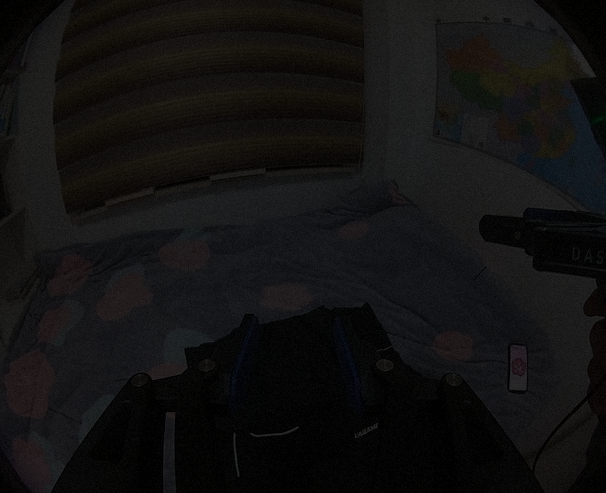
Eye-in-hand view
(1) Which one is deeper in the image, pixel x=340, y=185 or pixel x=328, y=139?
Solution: pixel x=340, y=185
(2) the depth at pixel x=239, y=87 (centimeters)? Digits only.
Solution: 66.9
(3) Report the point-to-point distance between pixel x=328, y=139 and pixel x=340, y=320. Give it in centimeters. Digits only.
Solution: 97.0
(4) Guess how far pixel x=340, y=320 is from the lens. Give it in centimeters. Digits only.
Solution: 11.2
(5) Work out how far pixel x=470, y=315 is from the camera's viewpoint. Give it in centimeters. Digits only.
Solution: 51.5
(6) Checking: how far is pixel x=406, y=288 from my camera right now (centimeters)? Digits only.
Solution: 65.6
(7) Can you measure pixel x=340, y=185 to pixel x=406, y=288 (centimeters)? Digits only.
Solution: 64.5
